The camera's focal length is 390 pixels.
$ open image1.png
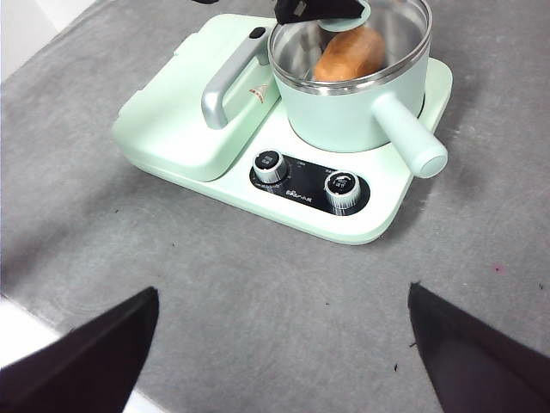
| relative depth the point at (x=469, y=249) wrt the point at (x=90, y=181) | -18 centimeters |
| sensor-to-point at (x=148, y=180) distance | 53 centimeters |
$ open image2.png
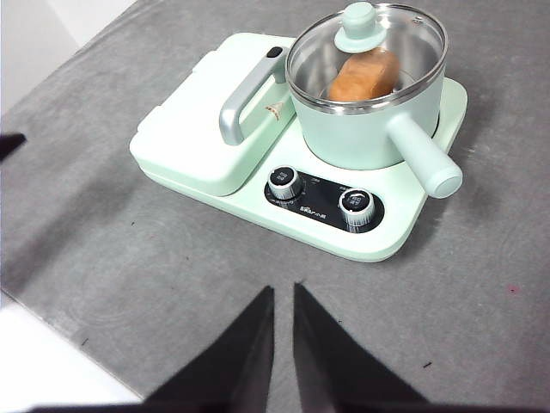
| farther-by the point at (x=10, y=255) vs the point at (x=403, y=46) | 14 centimeters |
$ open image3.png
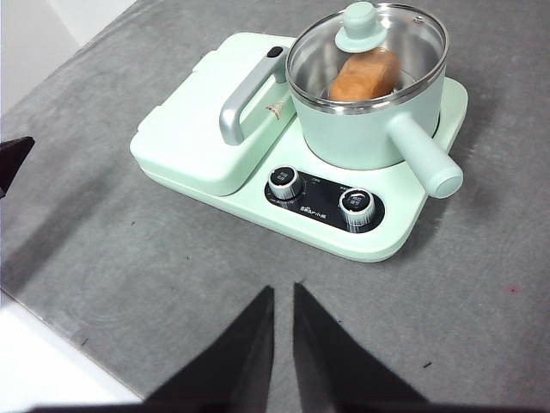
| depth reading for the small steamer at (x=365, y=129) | 36 centimeters |
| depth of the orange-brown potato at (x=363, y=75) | 38 centimeters |
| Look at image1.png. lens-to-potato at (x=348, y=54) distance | 37 centimeters |
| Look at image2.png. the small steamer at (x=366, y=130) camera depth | 36 centimeters |
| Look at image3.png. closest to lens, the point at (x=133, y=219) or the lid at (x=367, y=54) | The lid at (x=367, y=54) |
